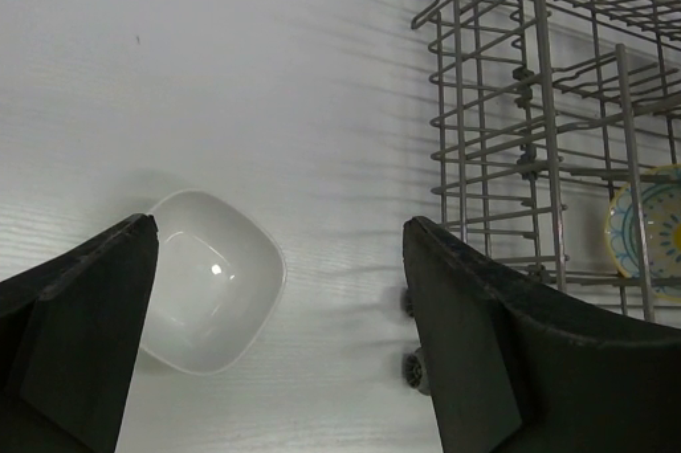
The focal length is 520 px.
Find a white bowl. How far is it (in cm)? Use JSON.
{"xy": [220, 278], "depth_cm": 36.5}
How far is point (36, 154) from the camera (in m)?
0.339
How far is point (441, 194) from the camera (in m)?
0.461
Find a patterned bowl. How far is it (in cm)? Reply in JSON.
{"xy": [676, 200], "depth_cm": 48.5}
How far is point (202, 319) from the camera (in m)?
0.353
